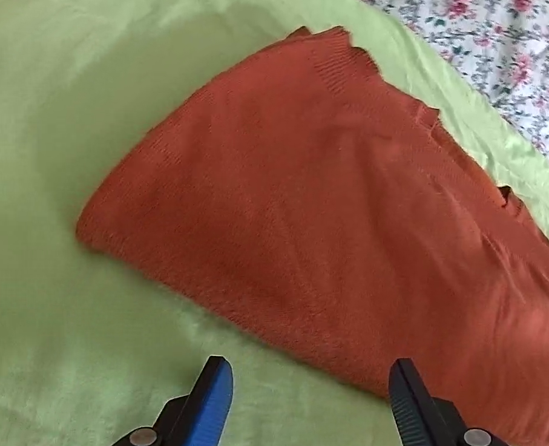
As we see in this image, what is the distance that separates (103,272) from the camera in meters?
0.129

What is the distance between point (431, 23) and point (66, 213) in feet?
1.755

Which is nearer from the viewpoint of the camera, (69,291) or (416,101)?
(69,291)

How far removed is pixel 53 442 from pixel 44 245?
0.071m

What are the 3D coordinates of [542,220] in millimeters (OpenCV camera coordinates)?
(367, -14, 419)

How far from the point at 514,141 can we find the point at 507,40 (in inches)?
6.44

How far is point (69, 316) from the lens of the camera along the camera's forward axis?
0.112 meters

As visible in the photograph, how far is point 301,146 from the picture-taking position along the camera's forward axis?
206 mm

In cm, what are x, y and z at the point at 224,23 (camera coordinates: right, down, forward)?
(-4.8, -18.0, 30.0)

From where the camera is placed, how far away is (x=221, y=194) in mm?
162

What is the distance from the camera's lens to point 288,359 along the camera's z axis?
0.149 m

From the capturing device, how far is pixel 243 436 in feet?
0.398

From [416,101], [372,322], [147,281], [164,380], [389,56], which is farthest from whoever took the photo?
[389,56]

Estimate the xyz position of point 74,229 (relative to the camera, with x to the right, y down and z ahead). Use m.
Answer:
(-0.080, 0.000, 0.133)

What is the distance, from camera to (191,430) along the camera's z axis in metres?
0.078

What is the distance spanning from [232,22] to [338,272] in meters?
0.258

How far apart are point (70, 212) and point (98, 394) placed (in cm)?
7.4

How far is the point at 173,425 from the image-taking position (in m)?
0.079

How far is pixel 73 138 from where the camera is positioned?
0.519 ft

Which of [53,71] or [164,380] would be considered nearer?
[164,380]

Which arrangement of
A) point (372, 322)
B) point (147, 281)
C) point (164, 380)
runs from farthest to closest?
point (372, 322) > point (147, 281) > point (164, 380)

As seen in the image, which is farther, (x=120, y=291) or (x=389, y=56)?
(x=389, y=56)

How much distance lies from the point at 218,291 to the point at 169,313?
0.023 metres
